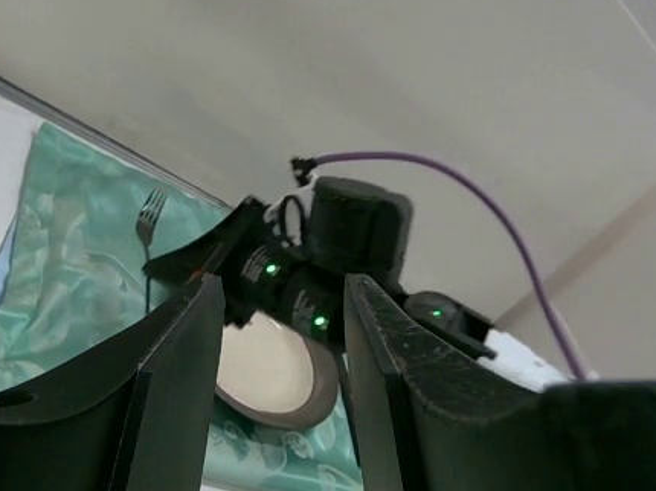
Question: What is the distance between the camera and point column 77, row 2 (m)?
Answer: 0.65 metres

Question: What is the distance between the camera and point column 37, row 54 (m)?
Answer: 0.68 metres

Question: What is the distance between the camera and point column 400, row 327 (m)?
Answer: 0.11 metres

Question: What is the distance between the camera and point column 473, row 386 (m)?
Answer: 0.08 metres

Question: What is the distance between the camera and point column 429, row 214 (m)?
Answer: 0.97 metres

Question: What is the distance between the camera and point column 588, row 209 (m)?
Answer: 1.04 metres

